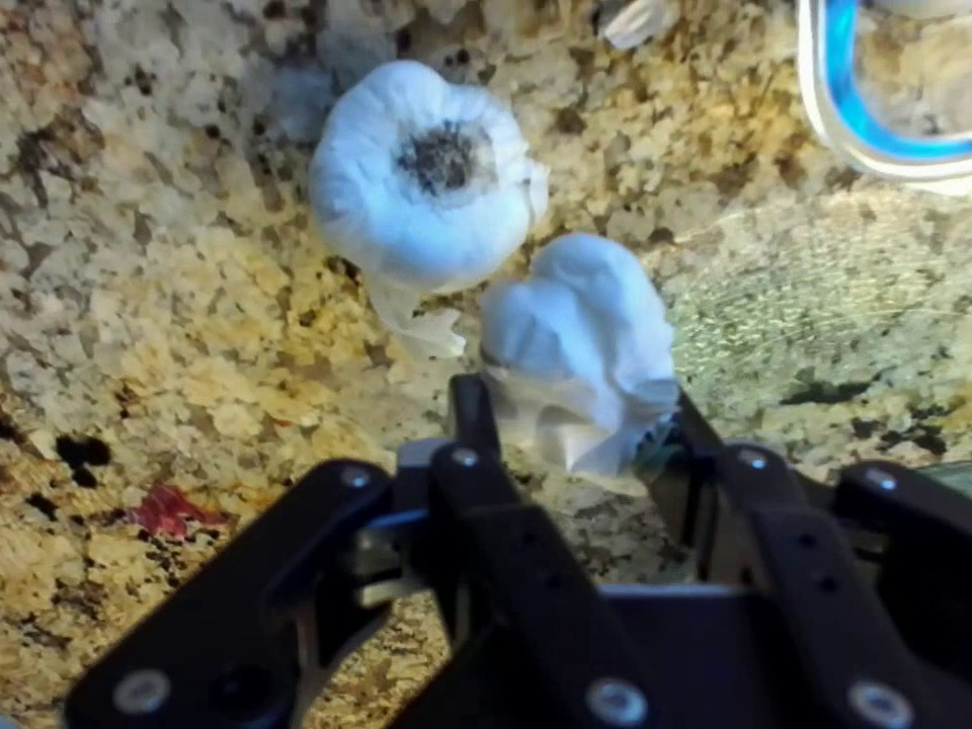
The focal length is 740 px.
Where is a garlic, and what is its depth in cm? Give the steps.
Position in the image: (425, 175)
Edge pixels: (365, 285), (481, 87)
Size in the image = sqrt((481 - 365)^2 + (285 - 87)^2) = 229 px
True size: about 6.1 cm
Depth = focal length * true size / size in the image = 740 * 6.1 / 229 = 19.7 cm
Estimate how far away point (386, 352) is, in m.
0.261
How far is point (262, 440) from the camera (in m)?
0.288
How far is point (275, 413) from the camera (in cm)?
28.0
